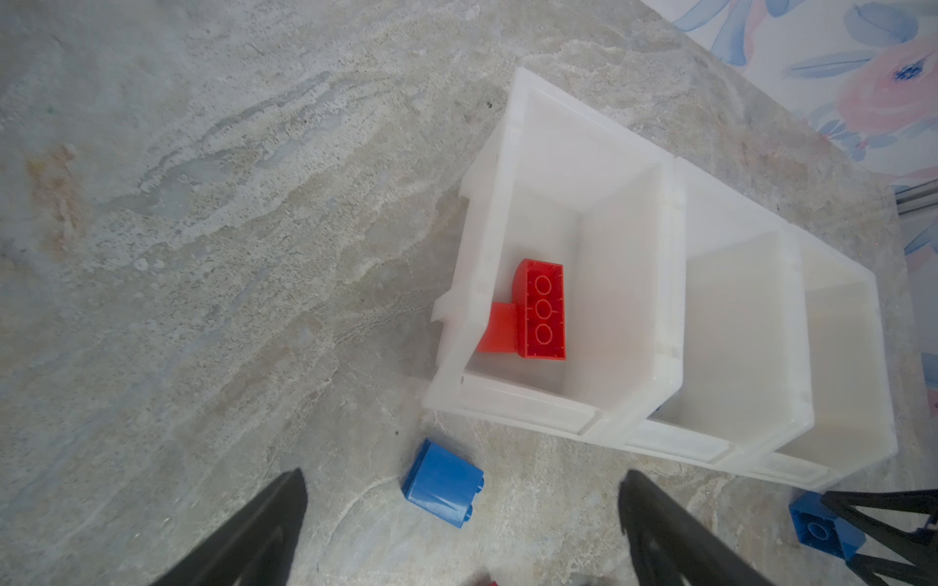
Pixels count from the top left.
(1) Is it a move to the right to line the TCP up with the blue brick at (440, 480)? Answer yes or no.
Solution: No
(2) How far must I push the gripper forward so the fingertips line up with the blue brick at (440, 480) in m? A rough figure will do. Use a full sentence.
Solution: To be level with the blue brick at (440, 480), the gripper must still advance 0.06 metres.
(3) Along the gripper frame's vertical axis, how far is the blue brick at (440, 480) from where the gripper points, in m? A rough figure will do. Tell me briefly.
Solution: The gripper should go 0.09 metres down.
